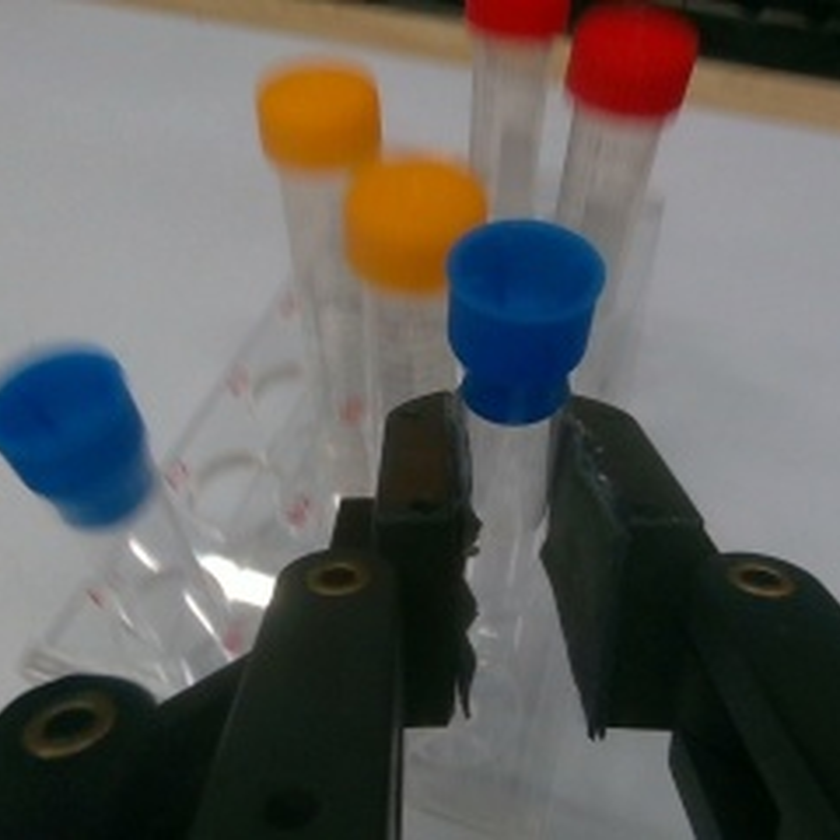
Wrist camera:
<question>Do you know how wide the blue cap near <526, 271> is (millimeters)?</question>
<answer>roughly 13 mm</answer>
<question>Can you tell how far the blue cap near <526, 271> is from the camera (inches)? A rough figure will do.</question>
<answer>roughly 3 in</answer>
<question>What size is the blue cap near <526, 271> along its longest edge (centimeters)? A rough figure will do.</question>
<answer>roughly 2 cm</answer>
